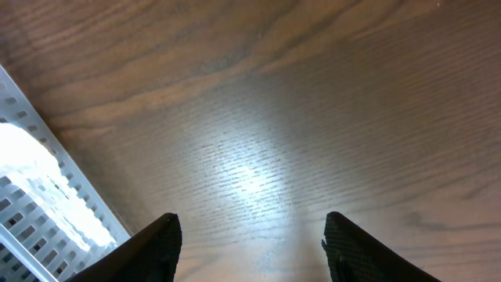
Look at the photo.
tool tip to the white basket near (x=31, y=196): 212 mm
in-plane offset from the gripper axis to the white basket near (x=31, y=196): 180 mm left and 58 mm down
